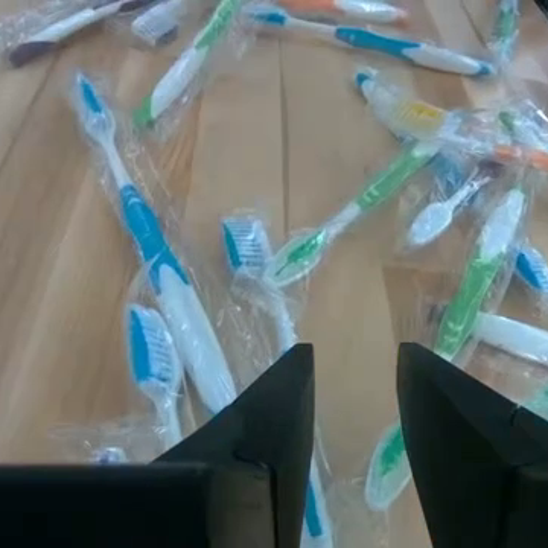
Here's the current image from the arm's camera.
Sideways distance, fingertips to the blue-and-white brush near (154,267) in metres?
0.070 metres left
Distance of the blue-and-white brush near (154,267) from the lens in metres?
0.180 metres
